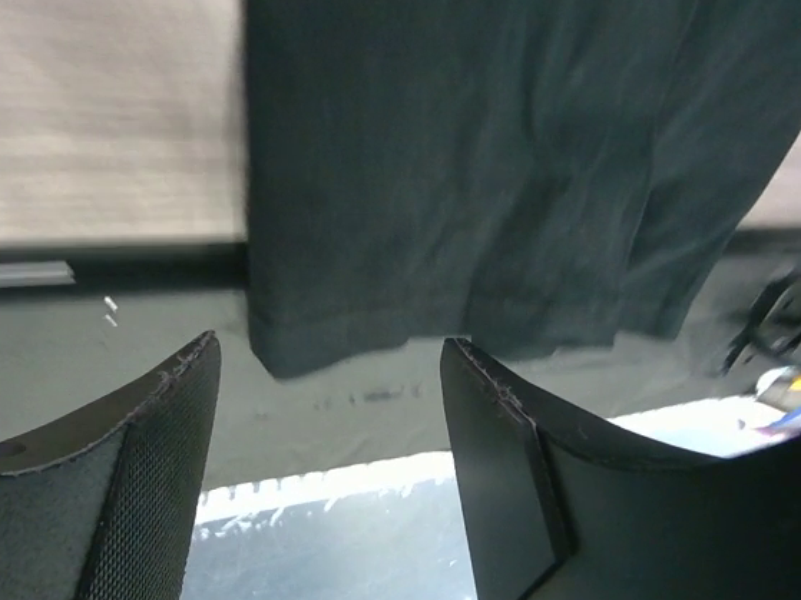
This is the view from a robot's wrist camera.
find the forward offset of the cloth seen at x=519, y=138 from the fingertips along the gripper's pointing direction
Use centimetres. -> 7.6 cm
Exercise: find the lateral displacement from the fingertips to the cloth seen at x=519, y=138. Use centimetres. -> 6.2 cm right
